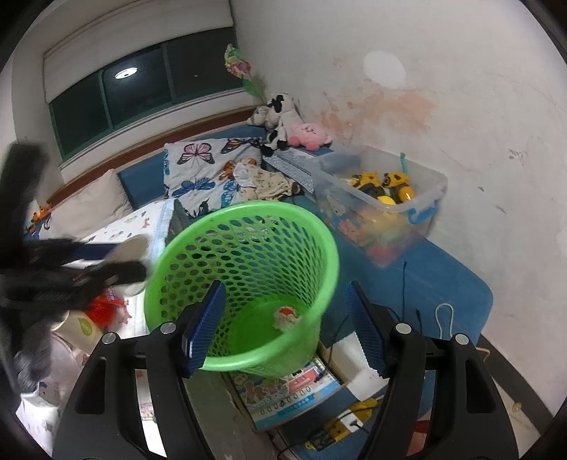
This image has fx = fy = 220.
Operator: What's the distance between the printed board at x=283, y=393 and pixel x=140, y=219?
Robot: 55.4 cm
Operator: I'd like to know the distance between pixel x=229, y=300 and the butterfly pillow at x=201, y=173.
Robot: 89.9 cm
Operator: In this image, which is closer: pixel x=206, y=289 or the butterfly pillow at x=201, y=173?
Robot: Pixel x=206, y=289
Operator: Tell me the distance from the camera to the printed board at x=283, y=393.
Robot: 34.1 cm
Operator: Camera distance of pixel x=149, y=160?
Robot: 109.2 cm
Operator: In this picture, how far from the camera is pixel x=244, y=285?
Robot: 44.7 cm
